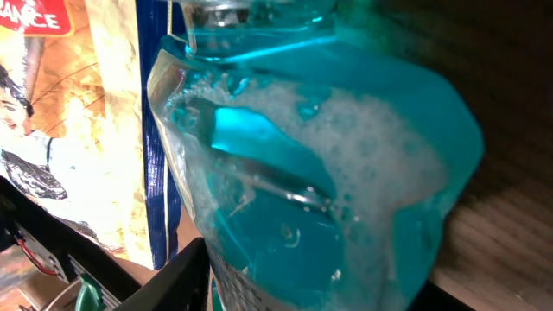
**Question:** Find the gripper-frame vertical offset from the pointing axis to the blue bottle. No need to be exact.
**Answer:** 2 inches up.

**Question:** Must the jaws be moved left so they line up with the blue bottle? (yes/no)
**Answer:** No.

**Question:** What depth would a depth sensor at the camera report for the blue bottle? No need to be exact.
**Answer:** 2 inches.

